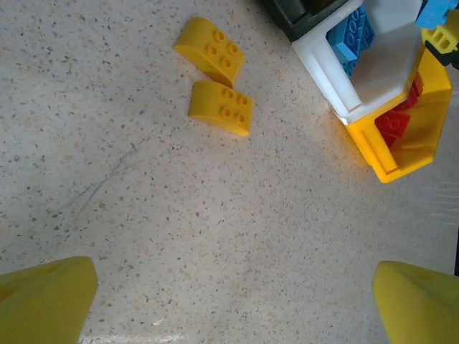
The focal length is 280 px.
Moving forward 47 centimeters along where it's aimed, does the hand stay short of the yellow bin located at (388, 162)?
no
Is the yellow bin located at (388, 162) on the gripper's right or left side? Tell me briefly.
For the yellow bin located at (388, 162), it's right.
